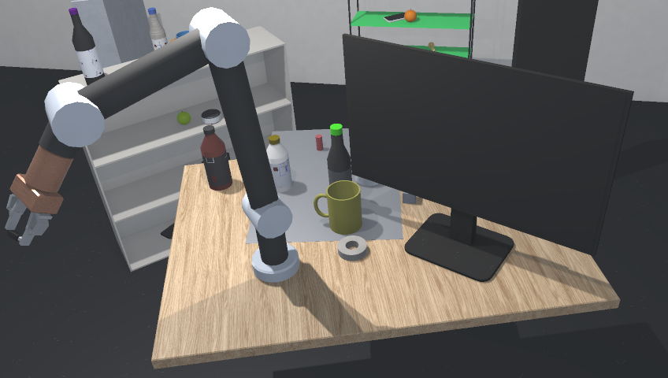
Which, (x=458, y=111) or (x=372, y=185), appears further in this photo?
(x=372, y=185)

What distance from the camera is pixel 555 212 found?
1.250 meters

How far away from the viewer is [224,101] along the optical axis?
1159 millimetres

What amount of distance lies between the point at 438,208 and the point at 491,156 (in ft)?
1.139

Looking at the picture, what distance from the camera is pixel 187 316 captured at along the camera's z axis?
4.434 ft

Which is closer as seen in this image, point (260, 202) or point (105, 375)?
point (260, 202)

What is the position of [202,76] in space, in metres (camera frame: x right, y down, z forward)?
(-0.602, -0.512, 2.812)

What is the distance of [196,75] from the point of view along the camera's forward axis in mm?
2795

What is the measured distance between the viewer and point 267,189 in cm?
129.1

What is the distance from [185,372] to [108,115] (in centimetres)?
151.9

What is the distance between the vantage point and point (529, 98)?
3.783ft

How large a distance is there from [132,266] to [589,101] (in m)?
2.283

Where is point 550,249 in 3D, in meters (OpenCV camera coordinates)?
(0.505, 0.141, 1.439)

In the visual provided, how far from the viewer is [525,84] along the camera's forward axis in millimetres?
1144

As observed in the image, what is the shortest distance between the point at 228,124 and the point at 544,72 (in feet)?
6.070

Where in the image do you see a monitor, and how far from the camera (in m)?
[483,149], 1.275 m

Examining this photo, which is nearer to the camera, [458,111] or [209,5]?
[458,111]

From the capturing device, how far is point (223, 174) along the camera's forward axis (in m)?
1.707
